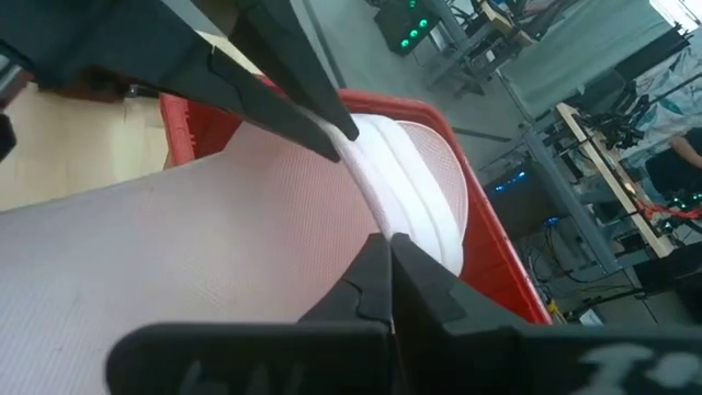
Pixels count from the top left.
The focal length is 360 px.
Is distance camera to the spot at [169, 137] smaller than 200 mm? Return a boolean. False
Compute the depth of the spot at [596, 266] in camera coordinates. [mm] Roughly 2732 mm.
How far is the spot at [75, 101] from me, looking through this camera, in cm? 49.2 cm.
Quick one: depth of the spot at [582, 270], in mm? About 2768 mm from the camera.
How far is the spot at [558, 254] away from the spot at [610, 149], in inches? roughly 38.2 in
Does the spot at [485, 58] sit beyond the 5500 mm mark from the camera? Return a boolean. False
